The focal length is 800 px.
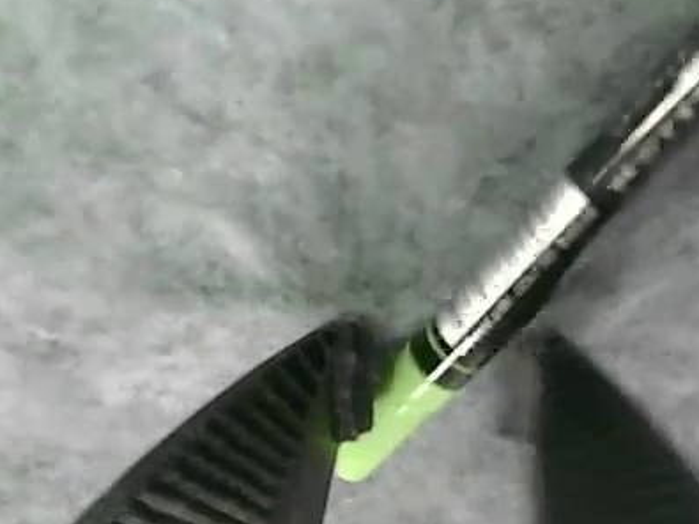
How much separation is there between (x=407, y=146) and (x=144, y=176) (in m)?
0.035

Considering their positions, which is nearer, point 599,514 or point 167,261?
point 599,514

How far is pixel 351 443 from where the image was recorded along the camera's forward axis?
12.1 centimetres

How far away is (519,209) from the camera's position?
0.336 ft

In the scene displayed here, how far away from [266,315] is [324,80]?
38mm

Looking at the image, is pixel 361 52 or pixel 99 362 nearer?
pixel 361 52

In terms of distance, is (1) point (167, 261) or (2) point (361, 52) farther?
(1) point (167, 261)

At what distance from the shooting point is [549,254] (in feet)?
0.323

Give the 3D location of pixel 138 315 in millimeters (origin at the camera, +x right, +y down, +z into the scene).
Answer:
(-30, 8, 121)

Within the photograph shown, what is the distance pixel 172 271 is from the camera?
0.380ft

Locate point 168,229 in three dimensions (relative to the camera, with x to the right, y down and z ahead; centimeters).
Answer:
(-2.4, -0.5, 11.1)

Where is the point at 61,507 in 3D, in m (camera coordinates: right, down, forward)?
(-0.050, 0.043, 0.150)

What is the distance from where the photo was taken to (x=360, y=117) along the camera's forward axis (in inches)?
3.87

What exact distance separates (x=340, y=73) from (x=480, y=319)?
0.121 ft

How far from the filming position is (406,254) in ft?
0.358

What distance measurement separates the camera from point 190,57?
97 mm

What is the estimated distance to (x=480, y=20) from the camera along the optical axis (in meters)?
0.089

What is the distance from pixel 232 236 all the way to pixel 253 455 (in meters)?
0.029

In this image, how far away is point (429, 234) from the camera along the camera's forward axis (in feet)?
0.350

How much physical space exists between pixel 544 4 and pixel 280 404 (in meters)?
0.061
